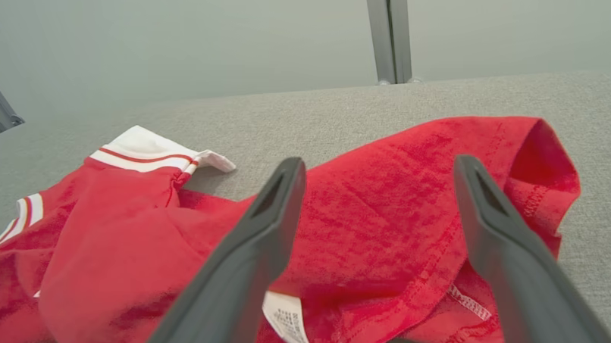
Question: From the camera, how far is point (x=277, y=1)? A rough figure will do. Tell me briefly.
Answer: The depth of point (x=277, y=1) is 0.72 meters.

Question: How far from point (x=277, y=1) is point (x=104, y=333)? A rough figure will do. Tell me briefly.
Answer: As the crow flies, point (x=104, y=333) to point (x=277, y=1) is 0.66 meters.

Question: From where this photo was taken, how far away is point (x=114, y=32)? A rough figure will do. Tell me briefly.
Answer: Measured from the camera, point (x=114, y=32) is 0.86 meters away.

